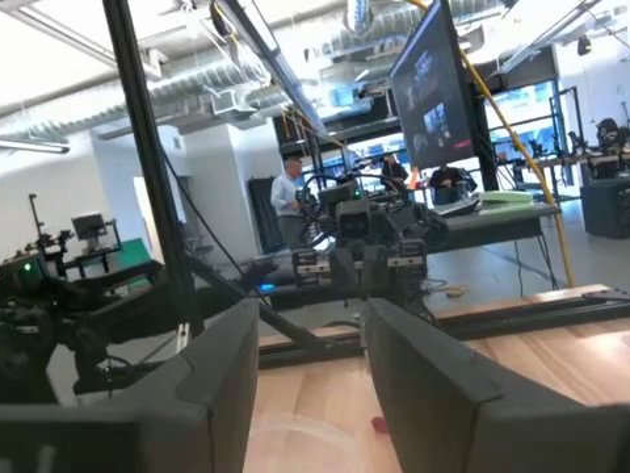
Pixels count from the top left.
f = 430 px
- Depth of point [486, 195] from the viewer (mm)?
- ~1114 millimetres.
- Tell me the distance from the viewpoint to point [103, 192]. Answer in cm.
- ~511.8 centimetres.
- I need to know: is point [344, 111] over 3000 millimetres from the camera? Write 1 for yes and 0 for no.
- 1
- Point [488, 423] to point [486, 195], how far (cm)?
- ~113.9 centimetres.
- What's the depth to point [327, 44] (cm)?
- ~411.6 centimetres.
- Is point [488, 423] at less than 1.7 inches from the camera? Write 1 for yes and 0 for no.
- 0
